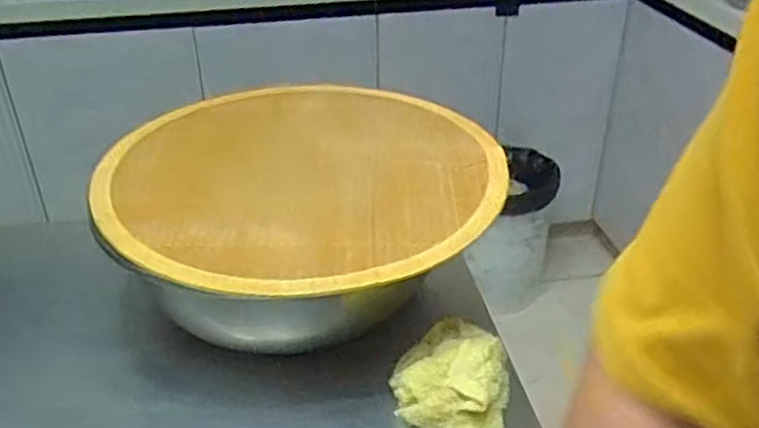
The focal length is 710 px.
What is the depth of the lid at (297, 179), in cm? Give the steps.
Endpoints: (88, 184), (510, 184)
True size ≈ 38.2 cm
Size in the image = 510 - 88 = 422 px
Depth = focal length × true size / size in the image = 710 × 38.2 / 422 = 64.3 cm
